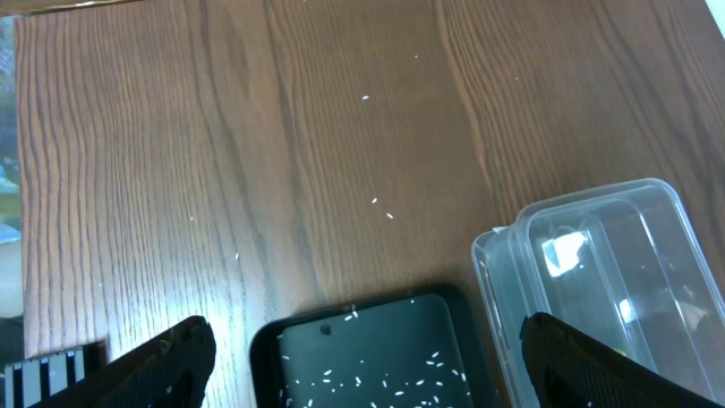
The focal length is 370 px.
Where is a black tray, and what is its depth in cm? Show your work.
Pixel: (370, 341)
Endpoints: (250, 354), (480, 345)
Apparent size = √((480 - 250)² + (354 - 345)²) = 230 px
Real size ≈ 20.6 cm
Depth = focal length · real size / apparent size = 370 · 20.6 / 230 = 33.1 cm
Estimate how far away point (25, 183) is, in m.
0.339
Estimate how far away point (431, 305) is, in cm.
34.2
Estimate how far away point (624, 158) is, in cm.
39.2
